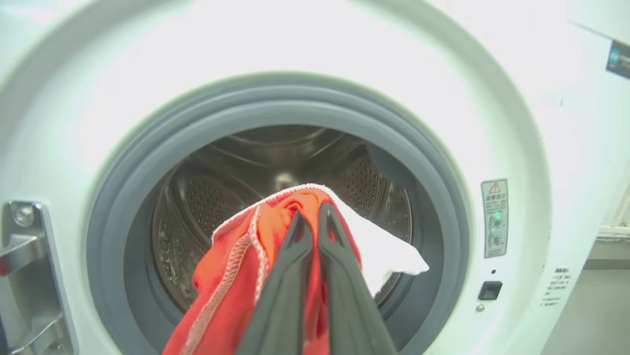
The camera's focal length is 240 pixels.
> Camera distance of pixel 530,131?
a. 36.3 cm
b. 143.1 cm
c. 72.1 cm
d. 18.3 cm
d. 18.3 cm
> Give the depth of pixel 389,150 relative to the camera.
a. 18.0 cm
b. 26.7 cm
a. 18.0 cm
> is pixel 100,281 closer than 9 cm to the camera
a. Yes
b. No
b. No
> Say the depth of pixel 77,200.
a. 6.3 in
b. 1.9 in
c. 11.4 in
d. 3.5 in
a. 6.3 in
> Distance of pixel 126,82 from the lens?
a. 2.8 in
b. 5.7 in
b. 5.7 in
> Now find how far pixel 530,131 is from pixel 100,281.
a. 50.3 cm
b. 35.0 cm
b. 35.0 cm
